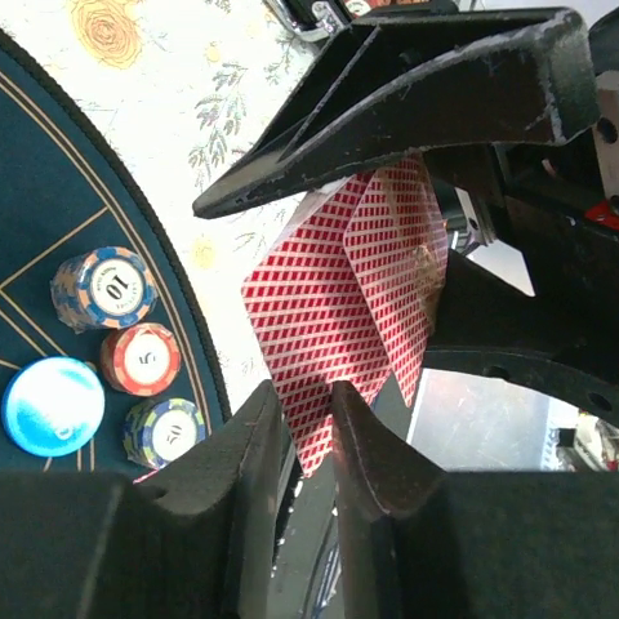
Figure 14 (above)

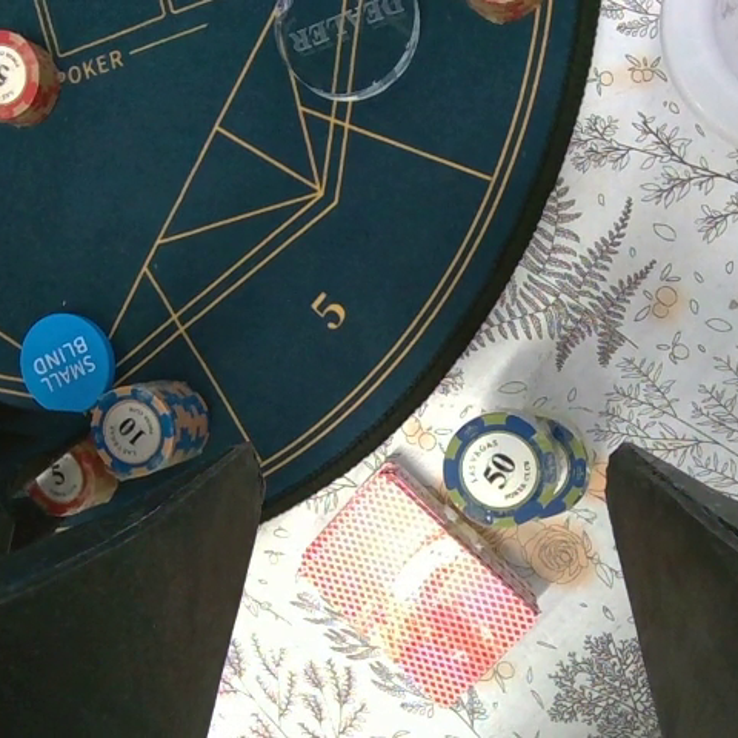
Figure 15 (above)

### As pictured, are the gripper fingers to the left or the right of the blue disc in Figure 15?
right

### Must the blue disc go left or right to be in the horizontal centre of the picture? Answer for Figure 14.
right

